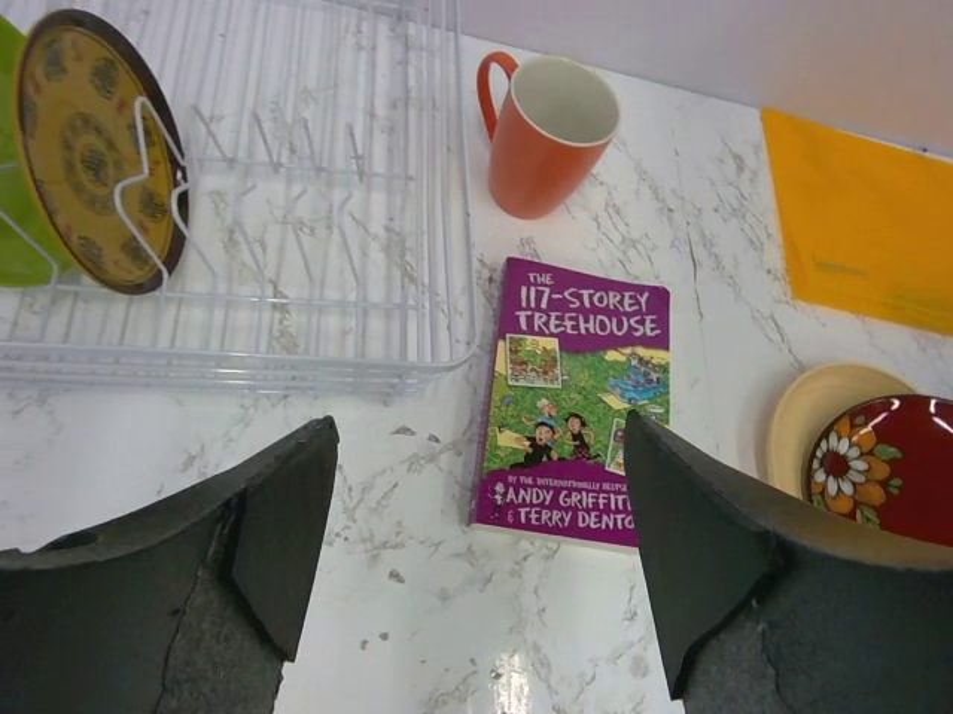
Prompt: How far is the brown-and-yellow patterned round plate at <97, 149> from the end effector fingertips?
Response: Something like 0.317 metres.

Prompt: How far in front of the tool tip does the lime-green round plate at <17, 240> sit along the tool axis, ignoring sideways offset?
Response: Close to 0.173 metres.

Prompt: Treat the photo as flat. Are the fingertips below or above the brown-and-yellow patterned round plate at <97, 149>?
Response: The fingertips appear below the brown-and-yellow patterned round plate at <97, 149> in the photo.

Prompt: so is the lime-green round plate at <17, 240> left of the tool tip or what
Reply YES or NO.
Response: YES

